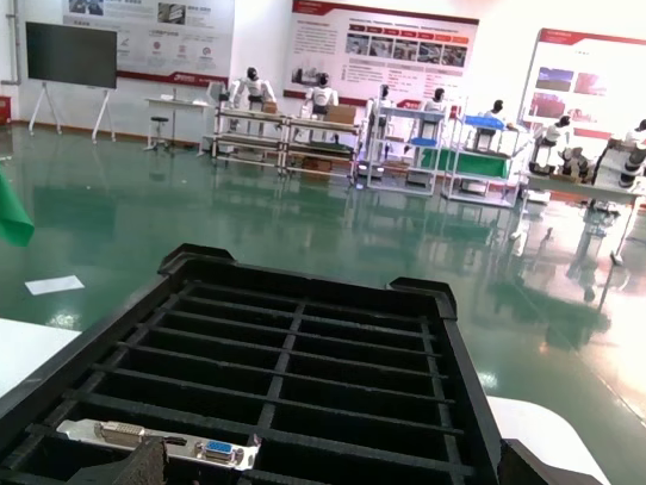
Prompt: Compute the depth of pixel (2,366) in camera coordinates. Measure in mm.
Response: Pixel (2,366) sits about 547 millimeters away.

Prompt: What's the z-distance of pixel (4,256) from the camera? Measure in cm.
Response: Roughly 269.0 centimeters from the viewpoint.

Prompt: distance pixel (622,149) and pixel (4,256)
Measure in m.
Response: I'd say 4.611 meters.

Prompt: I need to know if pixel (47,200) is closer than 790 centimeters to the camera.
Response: Yep

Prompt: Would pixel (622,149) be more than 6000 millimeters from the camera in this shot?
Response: Nope

